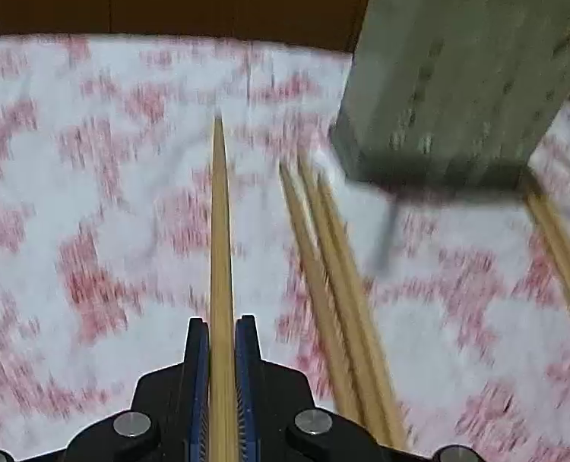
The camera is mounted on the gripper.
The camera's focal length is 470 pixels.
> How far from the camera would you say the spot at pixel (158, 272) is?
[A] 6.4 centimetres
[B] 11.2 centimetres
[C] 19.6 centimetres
[C] 19.6 centimetres
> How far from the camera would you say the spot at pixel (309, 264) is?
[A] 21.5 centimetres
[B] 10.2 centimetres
[A] 21.5 centimetres
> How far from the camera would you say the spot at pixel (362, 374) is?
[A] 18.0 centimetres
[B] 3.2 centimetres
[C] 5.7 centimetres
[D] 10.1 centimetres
[A] 18.0 centimetres
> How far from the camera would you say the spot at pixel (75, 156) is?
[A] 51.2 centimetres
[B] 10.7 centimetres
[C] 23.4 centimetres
[C] 23.4 centimetres
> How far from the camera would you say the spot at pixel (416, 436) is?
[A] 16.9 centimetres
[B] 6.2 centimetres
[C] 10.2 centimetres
[A] 16.9 centimetres
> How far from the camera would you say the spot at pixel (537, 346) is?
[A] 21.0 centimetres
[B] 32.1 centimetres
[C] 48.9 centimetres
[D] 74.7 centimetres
[A] 21.0 centimetres
